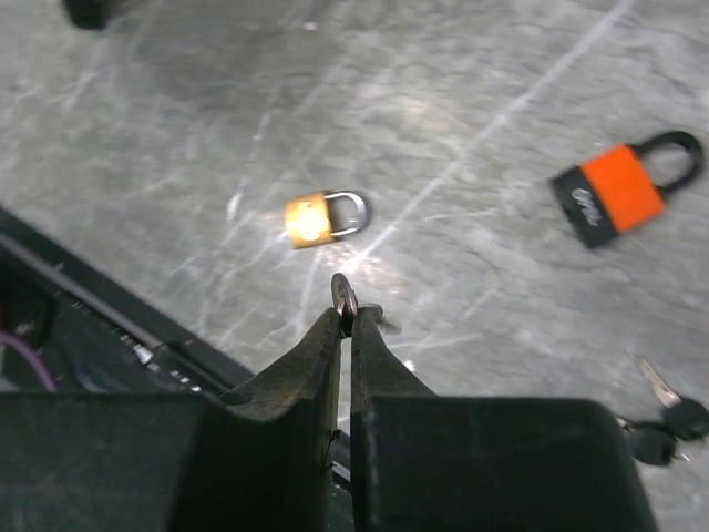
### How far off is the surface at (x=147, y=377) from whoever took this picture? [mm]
In this image, the depth of the surface at (x=147, y=377) is roughly 387 millimeters.

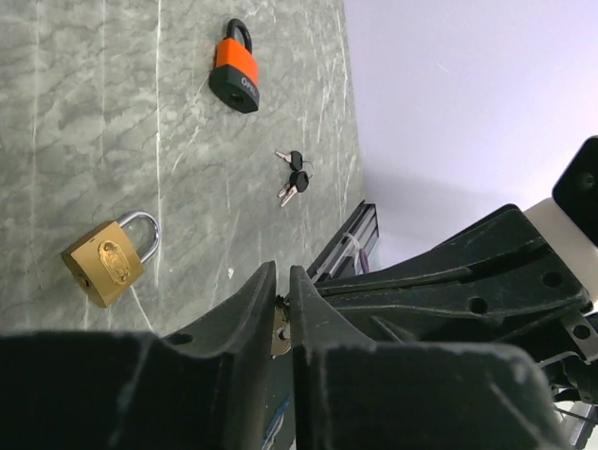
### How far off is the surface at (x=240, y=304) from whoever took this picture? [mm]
In this image, the depth of the surface at (x=240, y=304) is roughly 99 millimeters.

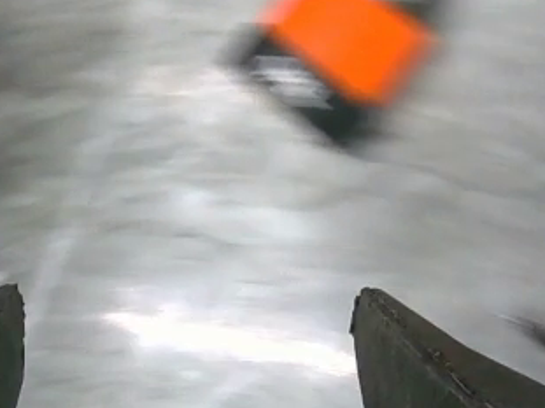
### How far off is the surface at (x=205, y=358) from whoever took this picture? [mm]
In this image, the depth of the surface at (x=205, y=358) is roughly 245 millimeters.

